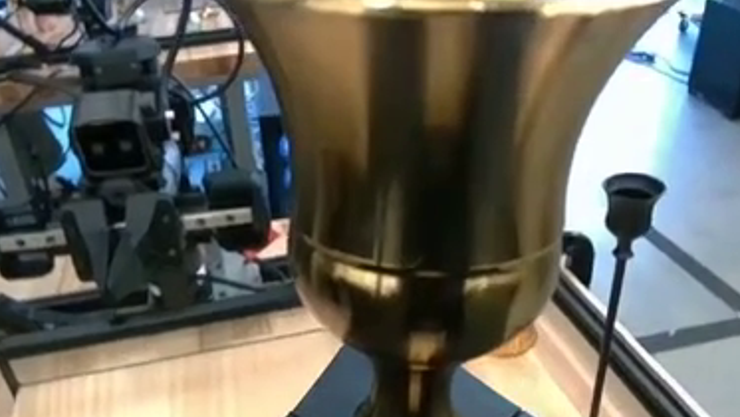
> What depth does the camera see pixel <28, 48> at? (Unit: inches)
It's about 64in away.
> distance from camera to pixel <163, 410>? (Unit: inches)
Around 13in.
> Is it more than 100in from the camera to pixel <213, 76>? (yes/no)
No.
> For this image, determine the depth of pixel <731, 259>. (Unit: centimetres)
About 220cm.
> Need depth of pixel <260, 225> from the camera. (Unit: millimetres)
Looks like 446mm.
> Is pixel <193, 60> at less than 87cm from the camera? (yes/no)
No.
